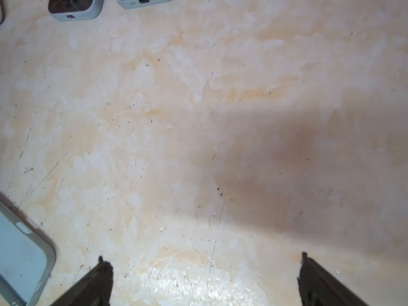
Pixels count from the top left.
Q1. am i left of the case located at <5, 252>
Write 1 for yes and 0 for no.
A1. 0

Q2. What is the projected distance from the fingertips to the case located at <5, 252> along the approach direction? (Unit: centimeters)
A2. 10.4 cm

